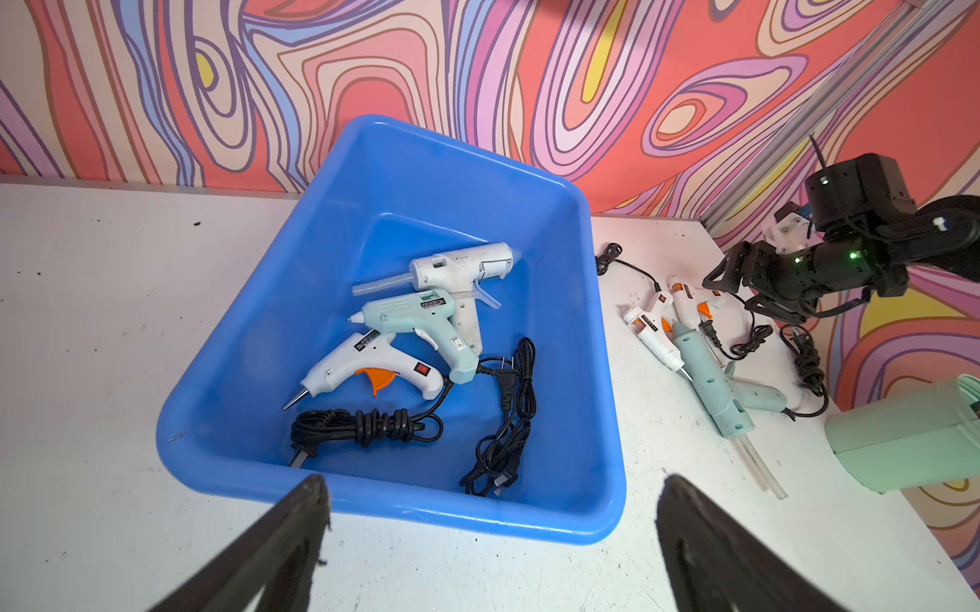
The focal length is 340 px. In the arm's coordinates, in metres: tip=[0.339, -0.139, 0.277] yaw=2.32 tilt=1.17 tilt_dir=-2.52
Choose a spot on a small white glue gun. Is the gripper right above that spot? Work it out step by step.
Small white glue gun: at (454, 271)
Where the gripper would land: (403, 563)
Gap right in the picture ≈ 0.015 m
Gap up in the picture ≈ 0.281 m
Picture right, in the arm's axes = (cos(yaw), sin(yaw)) = (cos(2.32), sin(2.32)) = (-0.681, 0.732)
Picture up, in the arm's axes = (-sin(yaw), cos(yaw)) = (-0.732, -0.681)
Move = gap right × picture right + gap up × picture up = 0.015 × (-0.681, 0.732) + 0.281 × (-0.732, -0.681) = (-0.216, -0.180) m
New position = tip + move = (0.339, -0.139) + (-0.216, -0.180) = (0.123, -0.319) m
Length of the move = √((-0.216)² + (-0.180)²) = 0.281 m
Lined up (within 0.02 m)? 0.281 ≥ 0.02, so no
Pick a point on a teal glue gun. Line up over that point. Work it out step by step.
Teal glue gun: at (416, 313)
Where the gripper would land: (403, 563)
Gap right in the picture ≈ -0.024 m (as if seen from straight overhead; perspective puts the point's pixel right of the landing spot)
Gap up in the picture ≈ 0.202 m
Picture right, in the arm's axes = (cos(yaw), sin(yaw)) = (cos(2.32), sin(2.32)) = (-0.681, 0.732)
Picture up, in the arm's axes = (-sin(yaw), cos(yaw)) = (-0.732, -0.681)
Move = gap right × picture right + gap up × picture up = -0.024 × (-0.681, 0.732) + 0.202 × (-0.732, -0.681) = (-0.132, -0.155) m
New position = tip + move = (0.339, -0.139) + (-0.132, -0.155) = (0.207, -0.294) m
Length of the move = √((-0.132)² + (-0.155)²) = 0.204 m
Lined up to begin with (within 0.02 m)? 0.204 ≥ 0.02, so no
